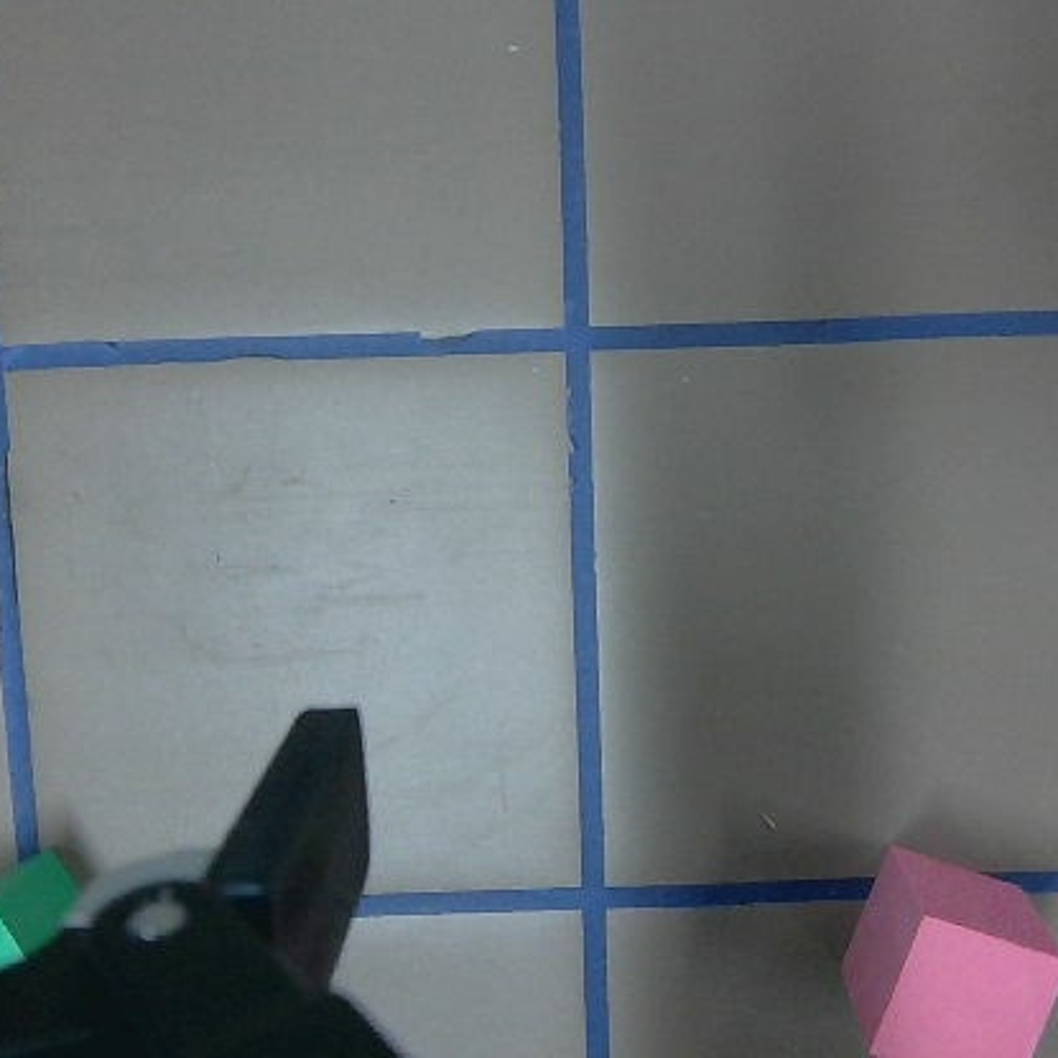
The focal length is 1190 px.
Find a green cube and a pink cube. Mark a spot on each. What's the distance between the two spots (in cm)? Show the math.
Green cube: pixel (11, 916), depth ≈ 45.8 cm
Pink cube: pixel (957, 967), depth ≈ 44.4 cm
Offset in the image plane ≈ 36.1 cm
Depth offset = 45.8 - 44.4 = 1.4 cm
Straight-line distance = √(offset in the image plane² + depth offset²) = √(36.1² + 1.4²) = 36.1 cm
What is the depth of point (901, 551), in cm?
48.9
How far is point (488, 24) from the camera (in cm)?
46.6
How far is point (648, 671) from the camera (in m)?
0.494
